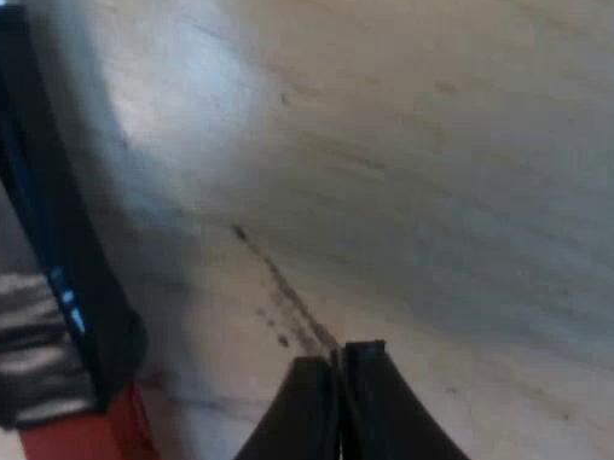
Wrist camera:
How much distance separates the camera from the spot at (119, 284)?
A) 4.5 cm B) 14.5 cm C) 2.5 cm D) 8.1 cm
B

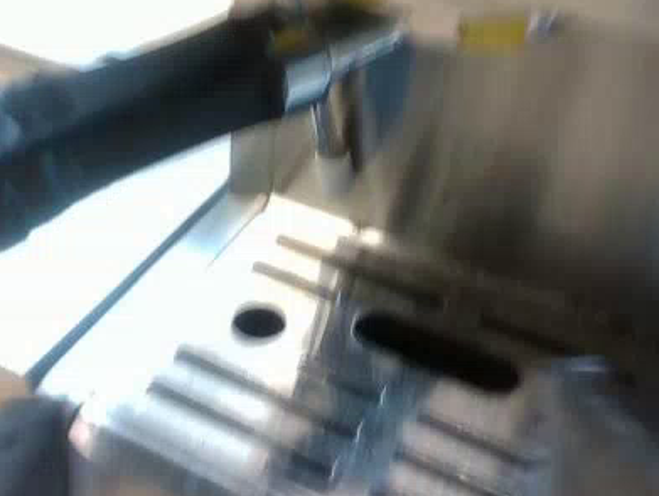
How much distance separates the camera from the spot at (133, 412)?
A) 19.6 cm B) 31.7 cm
B

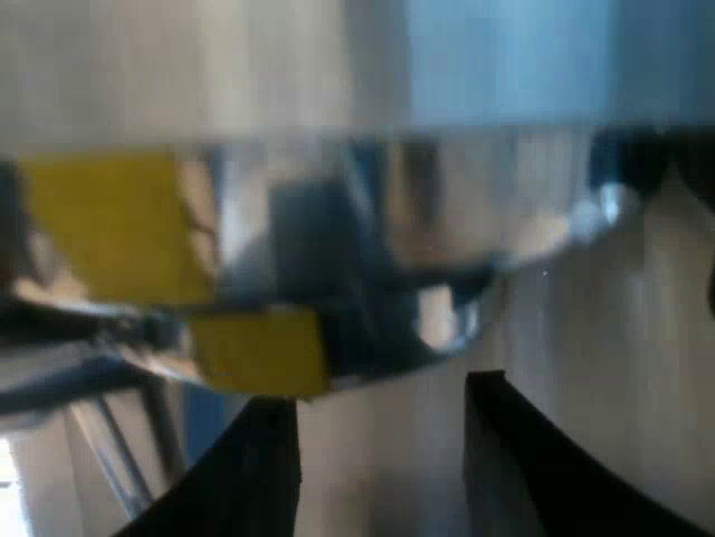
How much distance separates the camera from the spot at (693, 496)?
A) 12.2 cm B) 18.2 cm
B

